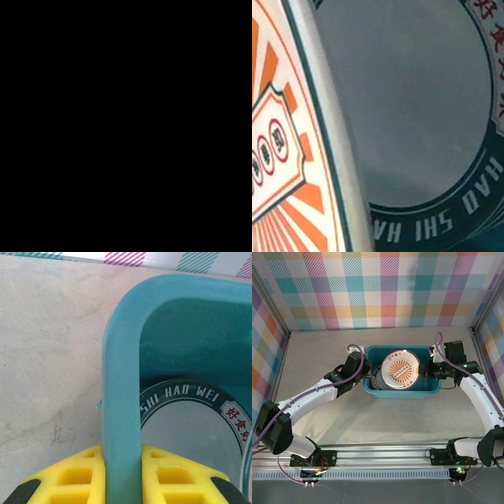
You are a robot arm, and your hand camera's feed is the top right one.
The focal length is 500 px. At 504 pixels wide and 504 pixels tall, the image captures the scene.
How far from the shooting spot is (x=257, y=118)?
14.5 cm

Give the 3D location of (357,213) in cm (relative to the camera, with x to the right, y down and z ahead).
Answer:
(-0.3, 1.3, 7.4)

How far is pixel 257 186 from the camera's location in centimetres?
15.8

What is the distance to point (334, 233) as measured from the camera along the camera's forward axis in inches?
4.81

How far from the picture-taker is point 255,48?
0.438 feet

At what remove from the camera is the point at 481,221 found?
23.2 cm

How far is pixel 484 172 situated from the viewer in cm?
23.2

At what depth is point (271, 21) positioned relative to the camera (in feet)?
0.40

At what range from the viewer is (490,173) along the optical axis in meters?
0.23

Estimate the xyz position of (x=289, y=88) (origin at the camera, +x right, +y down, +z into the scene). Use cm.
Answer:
(-2.2, -0.9, 12.4)

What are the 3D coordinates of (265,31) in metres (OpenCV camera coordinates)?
(-0.028, -0.024, 0.125)

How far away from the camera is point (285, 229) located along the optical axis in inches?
5.81
